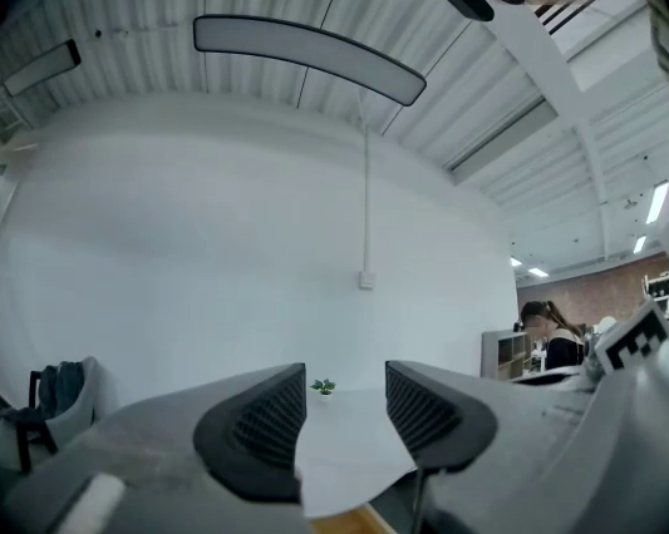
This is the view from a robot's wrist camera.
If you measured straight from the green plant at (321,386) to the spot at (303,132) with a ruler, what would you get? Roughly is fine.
150 cm
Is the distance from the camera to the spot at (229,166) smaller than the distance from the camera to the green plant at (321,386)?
No
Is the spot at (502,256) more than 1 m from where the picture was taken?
Yes
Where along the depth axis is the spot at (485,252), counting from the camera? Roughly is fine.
150 cm
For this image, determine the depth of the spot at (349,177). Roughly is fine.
115 cm
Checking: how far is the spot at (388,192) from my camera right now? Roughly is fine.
123 cm
